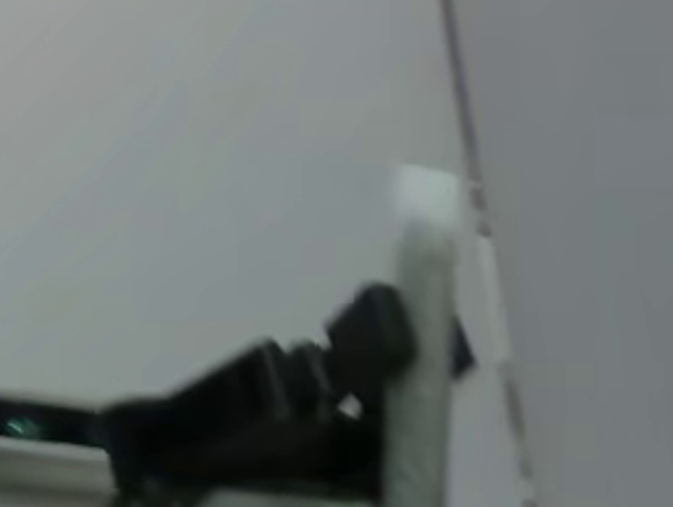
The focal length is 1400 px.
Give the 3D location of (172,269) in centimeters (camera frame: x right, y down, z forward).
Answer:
(-10.9, 1.1, 92.3)

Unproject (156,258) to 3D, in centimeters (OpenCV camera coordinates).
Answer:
(-11.9, 0.3, 92.0)

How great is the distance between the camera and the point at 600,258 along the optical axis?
87.9 cm

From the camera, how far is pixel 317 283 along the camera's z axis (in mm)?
956

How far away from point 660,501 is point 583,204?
190mm

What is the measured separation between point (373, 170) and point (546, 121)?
12.9cm

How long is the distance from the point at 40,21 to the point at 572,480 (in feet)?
1.515

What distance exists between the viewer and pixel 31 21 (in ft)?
3.002

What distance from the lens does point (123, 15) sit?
36.88 inches

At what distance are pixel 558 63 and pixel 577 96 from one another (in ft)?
0.097

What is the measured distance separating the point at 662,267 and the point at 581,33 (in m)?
0.159

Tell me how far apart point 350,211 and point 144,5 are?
19.5 centimetres

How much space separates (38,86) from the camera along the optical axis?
91.0 cm

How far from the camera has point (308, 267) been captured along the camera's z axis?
95.5 cm

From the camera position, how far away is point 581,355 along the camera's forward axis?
0.907m

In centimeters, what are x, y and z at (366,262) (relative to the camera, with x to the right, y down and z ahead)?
(2.1, 0.6, 97.0)

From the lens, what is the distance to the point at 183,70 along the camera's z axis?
946 mm

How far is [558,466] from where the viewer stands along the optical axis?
948mm
